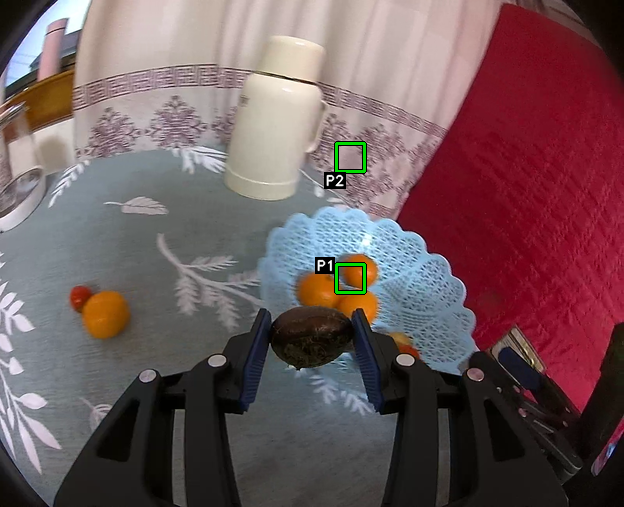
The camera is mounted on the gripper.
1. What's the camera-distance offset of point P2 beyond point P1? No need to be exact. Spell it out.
Forty-eight centimetres
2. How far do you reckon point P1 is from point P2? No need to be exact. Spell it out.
Sixty centimetres
